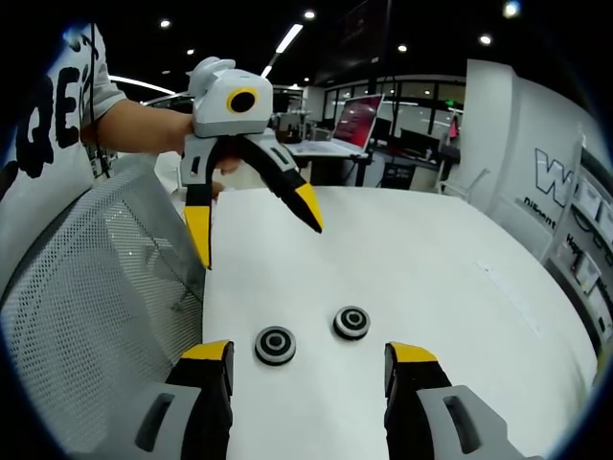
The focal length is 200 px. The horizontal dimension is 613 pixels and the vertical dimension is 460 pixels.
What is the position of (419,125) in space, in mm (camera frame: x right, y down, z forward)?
(1935, -2079, 2724)

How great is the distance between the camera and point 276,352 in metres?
0.178

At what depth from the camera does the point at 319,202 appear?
0.519 meters

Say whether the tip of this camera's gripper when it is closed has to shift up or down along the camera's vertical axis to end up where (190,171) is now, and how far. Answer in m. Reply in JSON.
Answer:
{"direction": "up", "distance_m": 0.127}

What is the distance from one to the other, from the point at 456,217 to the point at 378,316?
610mm

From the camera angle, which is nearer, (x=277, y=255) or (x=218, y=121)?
(x=218, y=121)

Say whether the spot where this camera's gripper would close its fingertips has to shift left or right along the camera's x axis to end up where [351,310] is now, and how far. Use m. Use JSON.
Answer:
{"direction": "right", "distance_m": 0.046}

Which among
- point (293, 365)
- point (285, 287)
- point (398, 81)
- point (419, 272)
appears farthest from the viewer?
point (398, 81)

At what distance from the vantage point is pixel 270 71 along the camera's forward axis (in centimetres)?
335.3

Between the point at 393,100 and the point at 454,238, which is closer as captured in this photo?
the point at 454,238

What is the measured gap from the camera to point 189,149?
15.2cm

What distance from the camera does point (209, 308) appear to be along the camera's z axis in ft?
0.745

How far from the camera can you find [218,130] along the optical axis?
0.154 metres

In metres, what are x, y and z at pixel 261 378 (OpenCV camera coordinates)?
(-0.047, 0.136, 0.167)

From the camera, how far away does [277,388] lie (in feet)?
0.524

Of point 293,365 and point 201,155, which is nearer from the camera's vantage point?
point 201,155

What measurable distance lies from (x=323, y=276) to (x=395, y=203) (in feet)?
1.389

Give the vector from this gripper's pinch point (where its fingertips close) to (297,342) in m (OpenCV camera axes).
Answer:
(-0.017, 0.050, 0.081)

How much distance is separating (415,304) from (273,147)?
0.284m

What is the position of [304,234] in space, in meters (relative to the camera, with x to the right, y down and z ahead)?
(-0.010, -0.017, 0.389)

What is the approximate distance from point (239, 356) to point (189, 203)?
16.1 centimetres

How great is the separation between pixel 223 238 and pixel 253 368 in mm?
250

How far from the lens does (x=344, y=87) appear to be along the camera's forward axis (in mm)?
3890

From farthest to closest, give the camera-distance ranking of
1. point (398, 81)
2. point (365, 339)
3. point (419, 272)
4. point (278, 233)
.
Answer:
1. point (398, 81)
2. point (278, 233)
3. point (419, 272)
4. point (365, 339)

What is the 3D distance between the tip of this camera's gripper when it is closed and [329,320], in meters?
0.116

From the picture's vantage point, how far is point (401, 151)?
1.988 meters

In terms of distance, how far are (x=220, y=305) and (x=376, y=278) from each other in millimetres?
234
